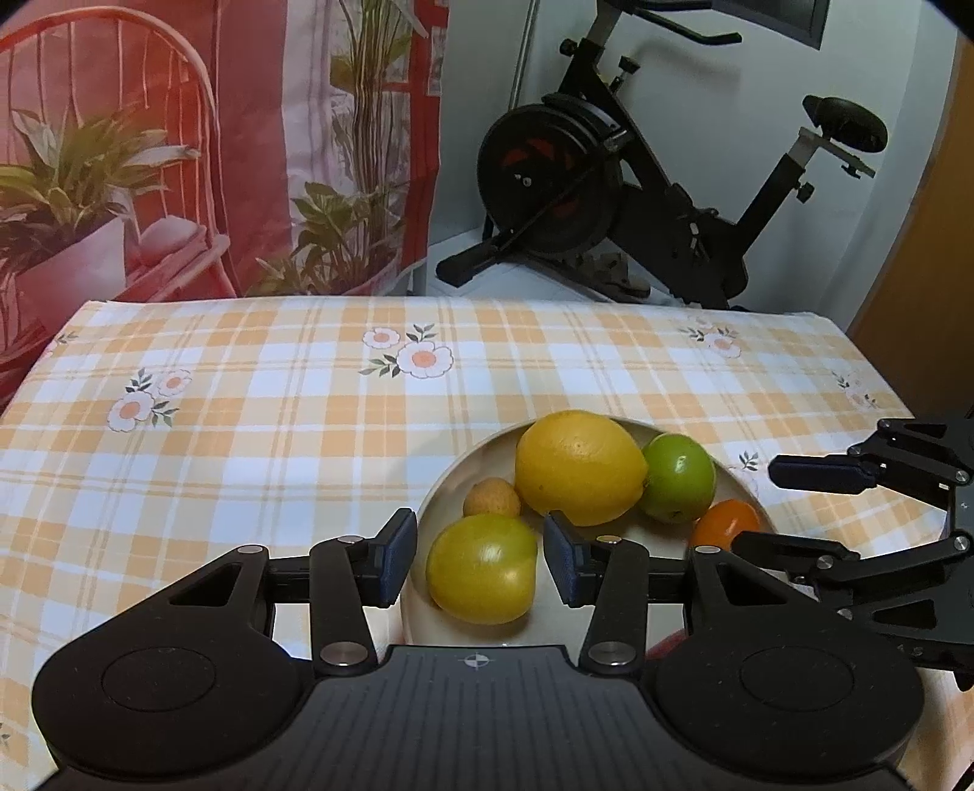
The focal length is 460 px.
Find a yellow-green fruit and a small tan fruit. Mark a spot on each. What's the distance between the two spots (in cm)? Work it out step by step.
Yellow-green fruit: pixel (579, 465), depth ≈ 19.4 cm
Small tan fruit: pixel (492, 495), depth ≈ 20.7 cm
Offset in the image plane ≈ 4.1 cm
Depth offset = 20.7 - 19.4 = 1.3 cm
Distance = √(offset in the image plane² + depth offset²) = √(4.1² + 1.3²) = 4.3 cm
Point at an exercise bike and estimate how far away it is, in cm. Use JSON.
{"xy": [556, 193], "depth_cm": 115.3}
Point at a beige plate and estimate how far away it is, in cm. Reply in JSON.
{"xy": [549, 624], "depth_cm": 18.9}
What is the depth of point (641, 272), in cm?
136.5
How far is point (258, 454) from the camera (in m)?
0.24
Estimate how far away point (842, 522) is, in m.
0.24
